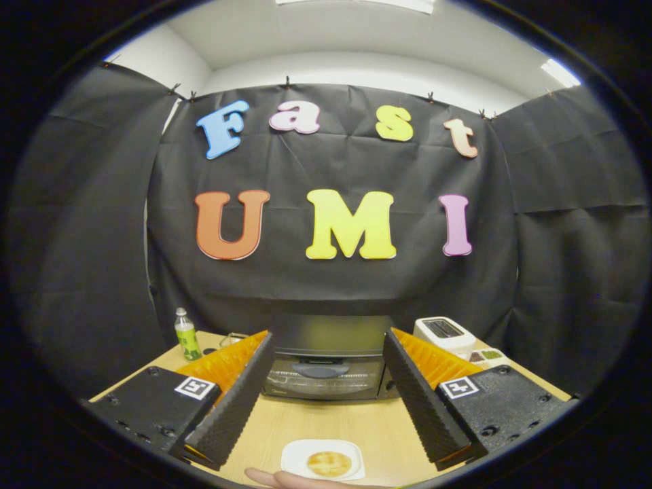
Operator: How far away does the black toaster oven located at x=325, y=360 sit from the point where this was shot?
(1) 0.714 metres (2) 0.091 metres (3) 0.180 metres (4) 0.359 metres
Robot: 4
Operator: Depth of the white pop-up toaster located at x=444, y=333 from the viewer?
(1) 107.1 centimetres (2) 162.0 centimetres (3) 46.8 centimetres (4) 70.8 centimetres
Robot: 3
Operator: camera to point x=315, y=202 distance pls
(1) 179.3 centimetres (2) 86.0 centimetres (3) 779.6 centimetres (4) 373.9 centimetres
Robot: 2
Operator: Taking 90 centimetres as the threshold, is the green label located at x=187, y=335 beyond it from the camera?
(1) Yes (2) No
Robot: 2
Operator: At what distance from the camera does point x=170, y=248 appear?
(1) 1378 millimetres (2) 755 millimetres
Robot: 2
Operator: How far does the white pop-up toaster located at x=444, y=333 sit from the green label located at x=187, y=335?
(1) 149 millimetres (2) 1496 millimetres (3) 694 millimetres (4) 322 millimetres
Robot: 3
